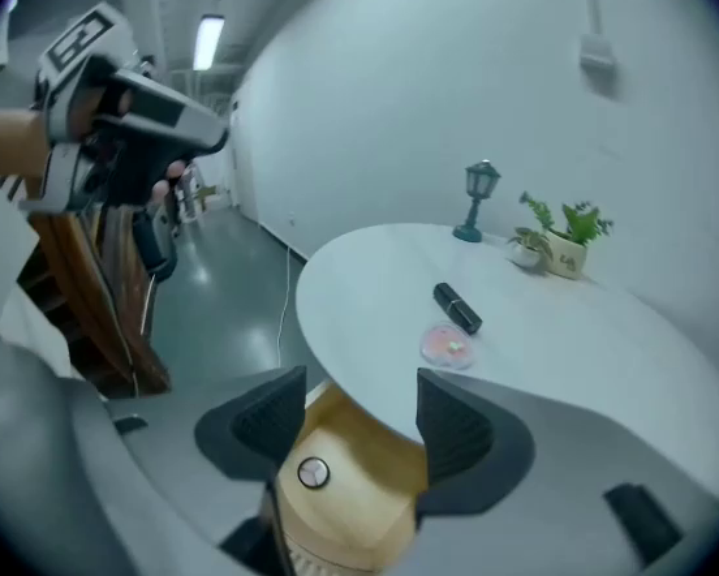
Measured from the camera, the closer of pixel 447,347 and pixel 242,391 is pixel 242,391.
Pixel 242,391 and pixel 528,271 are 475 mm apart.
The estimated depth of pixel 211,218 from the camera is 3010 mm.
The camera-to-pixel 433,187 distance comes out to 646 mm.
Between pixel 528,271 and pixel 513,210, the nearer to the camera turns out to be pixel 528,271.
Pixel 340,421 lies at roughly 320 mm from the camera.
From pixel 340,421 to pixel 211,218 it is 4087 mm.
